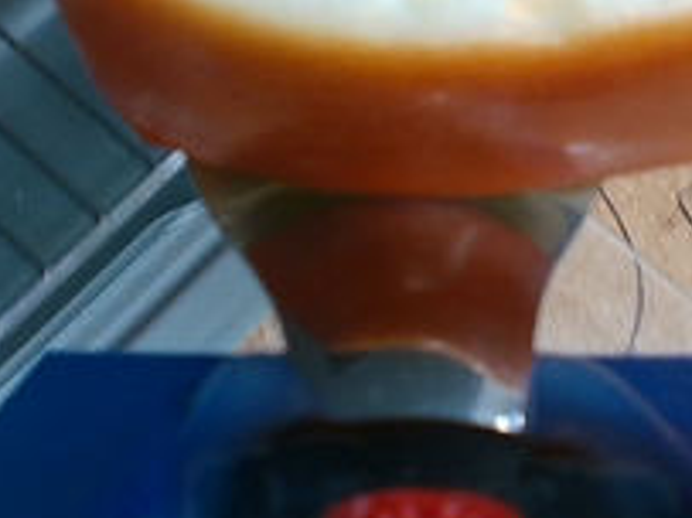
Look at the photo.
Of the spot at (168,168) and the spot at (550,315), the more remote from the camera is the spot at (550,315).
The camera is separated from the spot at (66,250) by 25.0cm.
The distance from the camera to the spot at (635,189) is 39.7cm.
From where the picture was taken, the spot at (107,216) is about 24.4cm away.
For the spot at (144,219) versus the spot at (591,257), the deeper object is the spot at (591,257).
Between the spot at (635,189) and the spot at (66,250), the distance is 23.1cm.
